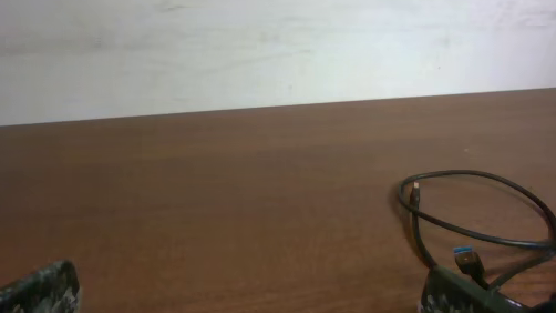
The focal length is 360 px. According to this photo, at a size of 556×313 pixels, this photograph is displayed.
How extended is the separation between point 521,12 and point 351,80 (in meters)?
0.30

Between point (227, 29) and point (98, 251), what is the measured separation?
0.39m

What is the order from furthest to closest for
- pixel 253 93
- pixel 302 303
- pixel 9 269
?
1. pixel 253 93
2. pixel 9 269
3. pixel 302 303

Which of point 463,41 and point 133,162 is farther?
point 463,41

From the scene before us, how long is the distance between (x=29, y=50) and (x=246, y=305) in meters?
0.52

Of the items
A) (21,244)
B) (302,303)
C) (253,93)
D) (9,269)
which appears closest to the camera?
(302,303)

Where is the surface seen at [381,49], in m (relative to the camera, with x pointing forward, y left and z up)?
(0.620, -0.175, 0.182)

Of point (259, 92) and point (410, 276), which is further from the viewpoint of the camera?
point (259, 92)

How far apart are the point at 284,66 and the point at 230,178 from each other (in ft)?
0.83

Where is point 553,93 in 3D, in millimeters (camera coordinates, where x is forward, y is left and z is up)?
(686, -507, 116)

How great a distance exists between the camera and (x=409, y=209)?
0.38m

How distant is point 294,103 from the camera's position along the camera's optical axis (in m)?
0.65

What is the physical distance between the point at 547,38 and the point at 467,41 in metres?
0.15

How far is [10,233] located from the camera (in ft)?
1.15

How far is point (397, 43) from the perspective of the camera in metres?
0.62

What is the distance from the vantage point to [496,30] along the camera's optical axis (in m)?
0.63

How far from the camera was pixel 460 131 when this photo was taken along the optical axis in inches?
21.72

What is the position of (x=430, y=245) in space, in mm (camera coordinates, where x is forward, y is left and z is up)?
(344, -142, -83)

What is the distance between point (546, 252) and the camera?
1.106 ft

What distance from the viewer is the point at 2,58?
53.1cm

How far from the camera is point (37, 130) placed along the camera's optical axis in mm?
559

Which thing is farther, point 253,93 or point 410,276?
point 253,93

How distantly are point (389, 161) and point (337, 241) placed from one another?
172mm
